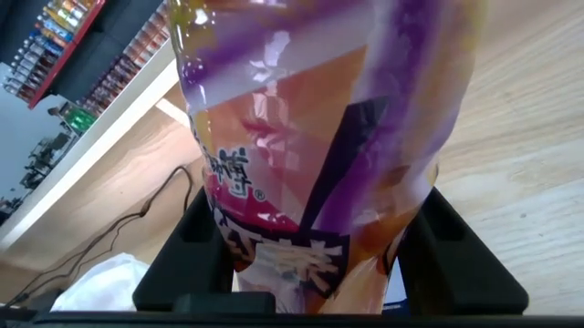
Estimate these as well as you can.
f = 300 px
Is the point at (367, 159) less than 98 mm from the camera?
yep
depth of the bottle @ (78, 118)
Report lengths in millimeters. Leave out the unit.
2228
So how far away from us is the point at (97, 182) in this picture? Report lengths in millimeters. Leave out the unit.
600
